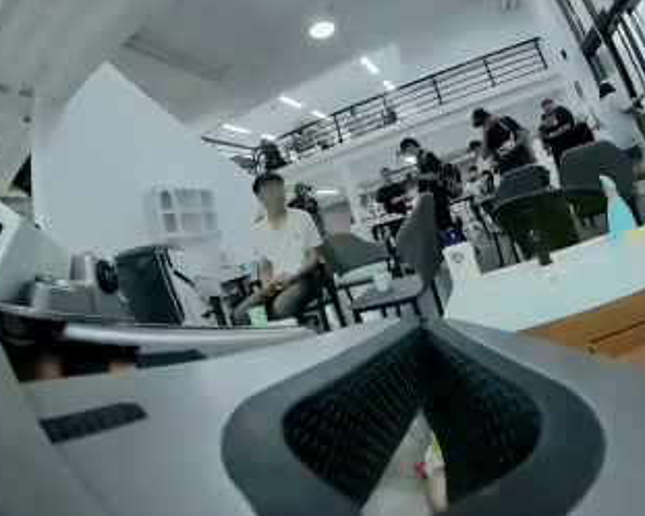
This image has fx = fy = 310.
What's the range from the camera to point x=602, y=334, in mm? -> 485 mm
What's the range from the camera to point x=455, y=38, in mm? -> 5135 mm
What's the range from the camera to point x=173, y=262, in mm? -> 2712 mm
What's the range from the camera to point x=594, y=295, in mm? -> 489 mm
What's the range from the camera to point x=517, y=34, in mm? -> 4465 mm
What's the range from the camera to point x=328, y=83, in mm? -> 6514 mm
